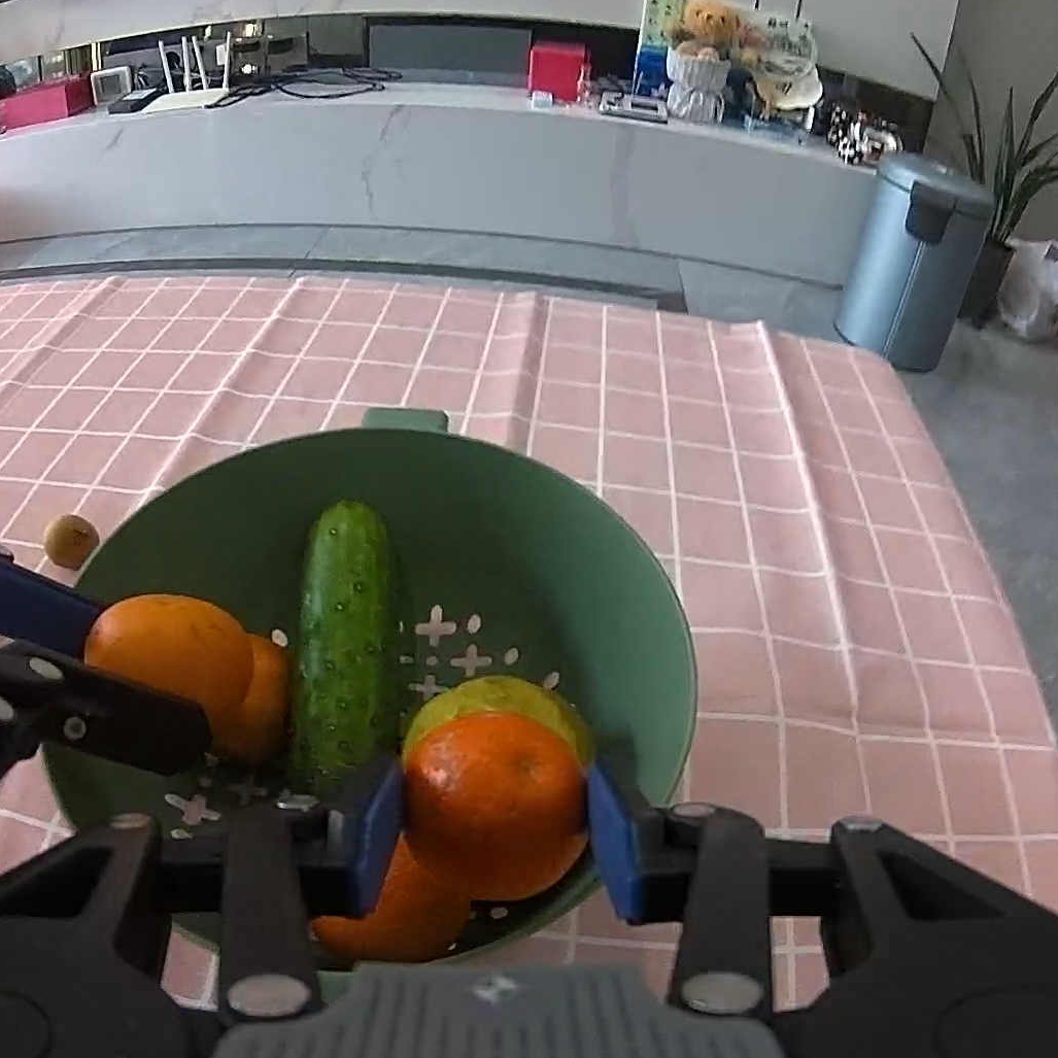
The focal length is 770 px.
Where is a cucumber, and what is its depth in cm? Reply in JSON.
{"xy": [346, 683], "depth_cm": 23.4}
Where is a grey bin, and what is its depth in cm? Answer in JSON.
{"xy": [930, 213], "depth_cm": 106.9}
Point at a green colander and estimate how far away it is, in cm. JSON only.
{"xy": [523, 576], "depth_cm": 28.2}
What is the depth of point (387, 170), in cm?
147.1
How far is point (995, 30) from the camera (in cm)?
117.1
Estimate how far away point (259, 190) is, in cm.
151.2
